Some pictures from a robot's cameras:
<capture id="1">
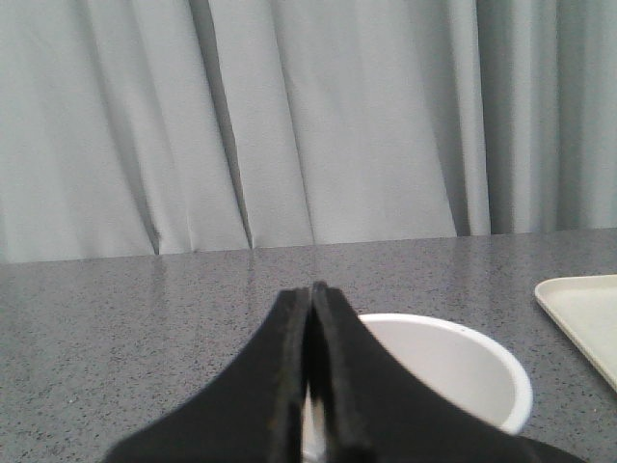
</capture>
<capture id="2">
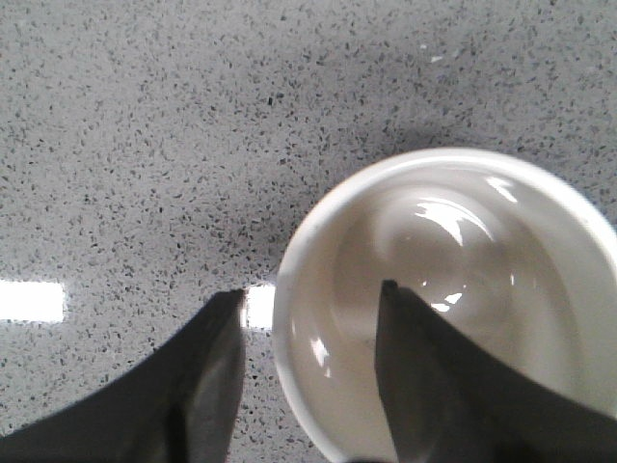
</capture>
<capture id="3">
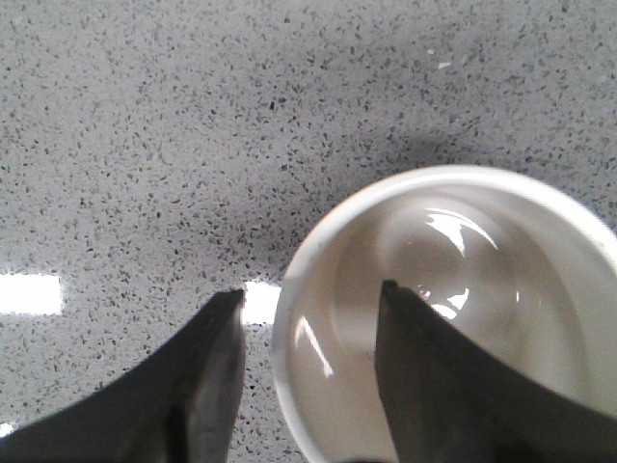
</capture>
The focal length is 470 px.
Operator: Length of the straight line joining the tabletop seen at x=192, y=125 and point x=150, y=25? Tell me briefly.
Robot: Around 5.1cm.
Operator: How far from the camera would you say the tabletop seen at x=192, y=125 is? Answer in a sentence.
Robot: The tabletop seen at x=192, y=125 sits about 21.9cm away.
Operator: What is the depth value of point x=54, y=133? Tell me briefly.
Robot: Maybe 22.8cm.
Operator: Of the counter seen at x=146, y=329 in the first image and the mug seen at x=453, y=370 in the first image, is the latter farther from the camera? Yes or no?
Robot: no
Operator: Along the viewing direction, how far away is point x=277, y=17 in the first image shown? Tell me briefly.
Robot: 60.5cm from the camera.
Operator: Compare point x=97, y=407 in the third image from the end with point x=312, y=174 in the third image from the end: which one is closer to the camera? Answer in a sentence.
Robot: I'd say point x=97, y=407 in the third image from the end.
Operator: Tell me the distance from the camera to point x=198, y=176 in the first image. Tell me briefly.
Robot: Looks like 64.3cm.
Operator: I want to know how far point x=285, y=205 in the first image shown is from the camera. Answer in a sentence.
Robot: It's 64.1cm away.
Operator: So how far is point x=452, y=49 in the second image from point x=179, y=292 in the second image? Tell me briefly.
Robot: Approximately 16.6cm.
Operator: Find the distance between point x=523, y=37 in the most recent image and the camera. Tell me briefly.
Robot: Around 19.9cm.
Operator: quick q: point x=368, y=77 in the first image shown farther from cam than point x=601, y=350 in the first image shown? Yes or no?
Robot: yes
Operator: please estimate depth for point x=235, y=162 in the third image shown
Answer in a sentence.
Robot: The camera is 21.6cm from point x=235, y=162 in the third image shown.
